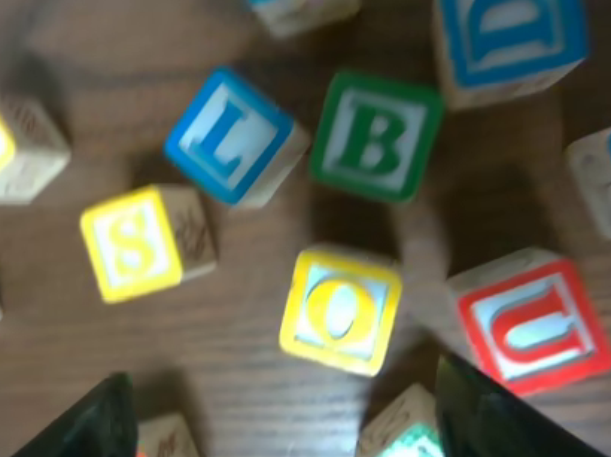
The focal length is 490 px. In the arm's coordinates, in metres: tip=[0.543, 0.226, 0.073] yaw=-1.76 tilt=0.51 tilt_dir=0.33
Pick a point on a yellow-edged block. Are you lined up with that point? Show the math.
Yellow-edged block: at (346, 283)
Going straight down, the gripper lands at: (313, 352)
Offset right in the image ≈ 0.009 m
Offset up in the image ≈ 0.020 m
Image right, in the arm's axes = (cos(yaw), sin(yaw)) = (cos(-1.76), sin(-1.76)) = (-0.188, -0.982)
Image up, in the arm's axes = (-sin(yaw), cos(yaw)) = (0.982, -0.188)
Move = offset right · image right + offset up · image up = 0.009 · (-0.188, -0.982) + 0.020 · (0.982, -0.188) = (0.018, -0.013) m
Target = tip + move = (0.543, 0.226) + (0.018, -0.013) = (0.561, 0.213) m
Length of the move = √(0.018² + (-0.013)²) = 0.022 m
Lined up (within 0.02 m)? 0.022 ≥ 0.02, so no
